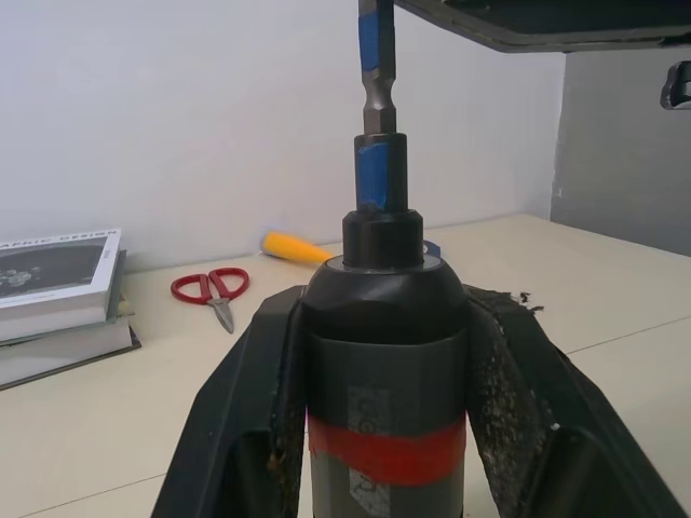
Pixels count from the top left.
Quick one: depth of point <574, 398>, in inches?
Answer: Roughly 2.5 inches.
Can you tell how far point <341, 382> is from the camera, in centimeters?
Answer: The depth is 8.2 centimeters.
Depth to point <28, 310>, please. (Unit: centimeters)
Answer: About 31.8 centimeters from the camera.
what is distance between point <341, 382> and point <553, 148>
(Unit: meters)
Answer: Around 0.831 meters, point to point.
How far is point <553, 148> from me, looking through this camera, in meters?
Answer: Point <553, 148> sits about 0.780 meters away.
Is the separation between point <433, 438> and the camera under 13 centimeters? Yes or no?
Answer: yes
